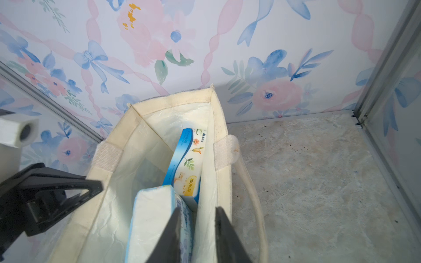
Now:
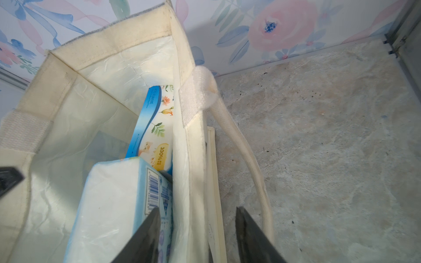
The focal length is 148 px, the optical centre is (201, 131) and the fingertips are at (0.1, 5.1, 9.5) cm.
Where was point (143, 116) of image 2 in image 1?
[178, 151]
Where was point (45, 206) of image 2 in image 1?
[108, 214]
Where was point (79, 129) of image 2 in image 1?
[135, 156]
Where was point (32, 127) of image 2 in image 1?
[112, 154]
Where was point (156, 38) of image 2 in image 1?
[198, 102]
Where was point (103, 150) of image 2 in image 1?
[144, 172]
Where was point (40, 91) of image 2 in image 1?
[120, 129]
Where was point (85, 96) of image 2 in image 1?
[142, 132]
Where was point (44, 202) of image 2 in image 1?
[109, 211]
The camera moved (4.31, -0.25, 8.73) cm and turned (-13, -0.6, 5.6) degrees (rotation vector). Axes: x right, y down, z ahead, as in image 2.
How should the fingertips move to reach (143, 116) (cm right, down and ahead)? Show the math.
Same point in image 1: (178, 151)
Lens distortion: small
With the camera's turn undone = (178, 151) rotated by (13, 0.6, -5.6) degrees = (180, 119)
Parallax in x = 180 - 143 = 37 px
Pixels from centre = 180 - 201 = -21 px
Depth = (focal length × move right - pixels from centre × move ahead) / parallax = (148 × 4.31 - (-21) × 8.73) / 37 = (637.88 - (-183.33)) / 37 = 821.21 / 37 = 22.2 cm
Right of the camera = (x - centre x) × depth / focal length = (143 - 201) × 22.2 / 148 = -8.7 cm
Down from the camera = (y - centre y) × depth / focal length = (116 - 131) × 22.2 / 148 = -2.2 cm
Offset = (right, down, depth) - fingertips = (-8.7, -2.2, 22.2) - (0.1, 5.1, 9.5) = (-8.8, -7.3, 12.7) cm
Between the fingers? no
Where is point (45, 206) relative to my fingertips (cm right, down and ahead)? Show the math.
Same point in image 1: (108, 214)
Lens distortion: small
With the camera's turn undone = (108, 214) rotated by (13, 0.6, -5.6) degrees = (125, 181)
Parallax in x = 125 - 45 = 80 px
Pixels from centre = 125 - 201 = -76 px
Depth = (focal length × move right - pixels from centre × move ahead) / parallax = (148 × 4.31 - (-76) × 8.73) / 80 = (637.88 - (-663.48)) / 80 = 1301.36 / 80 = 16.3 cm
Right of the camera ≈ -17.2 cm
Down from the camera ≈ 7.7 cm
Offset = (right, down, depth) - fingertips = (-17.2, 7.7, 16.3) - (0.1, 5.1, 9.5) = (-17.3, 2.6, 6.8) cm
Between the fingers? no
